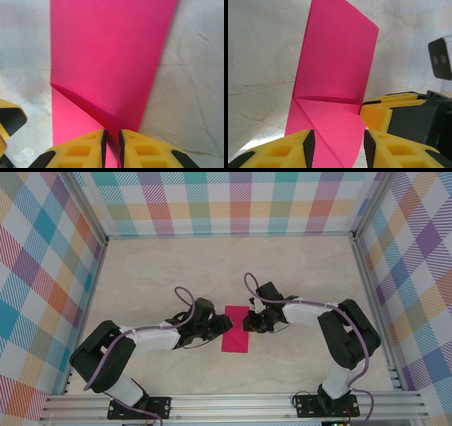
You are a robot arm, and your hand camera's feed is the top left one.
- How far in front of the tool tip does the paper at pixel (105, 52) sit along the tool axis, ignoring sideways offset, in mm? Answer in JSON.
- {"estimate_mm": 23}
